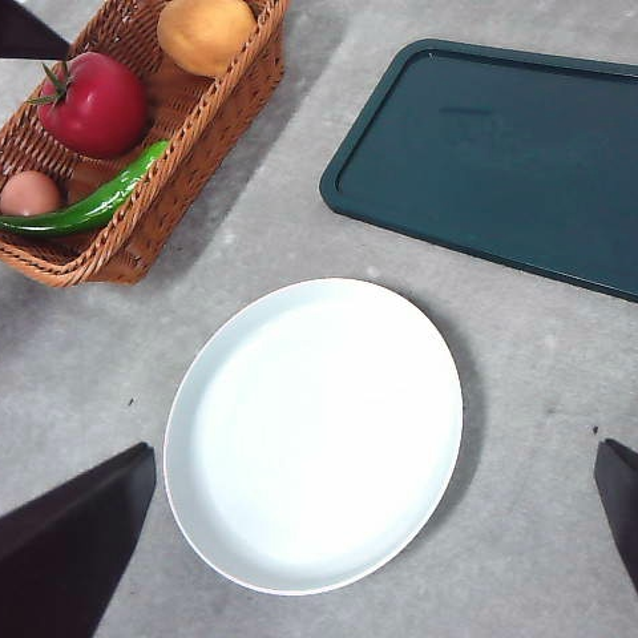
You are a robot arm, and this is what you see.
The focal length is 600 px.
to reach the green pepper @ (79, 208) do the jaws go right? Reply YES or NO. NO
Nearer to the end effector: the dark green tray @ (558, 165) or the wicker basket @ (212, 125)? dark green tray
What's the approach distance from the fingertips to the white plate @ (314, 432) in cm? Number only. 20.4
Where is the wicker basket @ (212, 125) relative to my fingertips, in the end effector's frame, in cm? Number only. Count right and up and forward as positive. (-12.3, 4.3, 37.2)
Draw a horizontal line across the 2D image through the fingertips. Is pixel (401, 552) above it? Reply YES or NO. NO
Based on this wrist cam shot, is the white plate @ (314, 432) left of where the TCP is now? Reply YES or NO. YES
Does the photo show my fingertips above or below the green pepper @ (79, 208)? below
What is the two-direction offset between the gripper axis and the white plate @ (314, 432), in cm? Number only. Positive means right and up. (-3.7, -12.1)
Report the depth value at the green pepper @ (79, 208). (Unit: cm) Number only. 45.4
